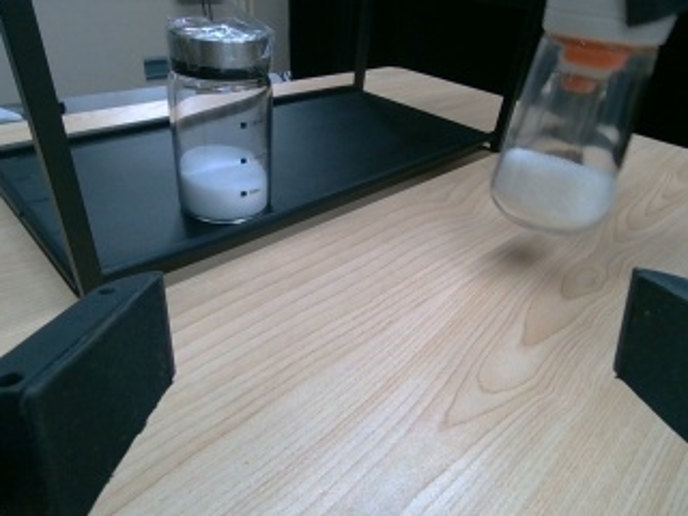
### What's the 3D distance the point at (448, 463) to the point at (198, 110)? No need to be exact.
22 cm

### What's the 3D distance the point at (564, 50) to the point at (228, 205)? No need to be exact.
21 cm

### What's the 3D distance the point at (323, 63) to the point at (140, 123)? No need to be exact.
135 cm

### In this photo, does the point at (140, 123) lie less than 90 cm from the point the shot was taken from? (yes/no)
yes

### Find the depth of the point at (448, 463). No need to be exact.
18 cm

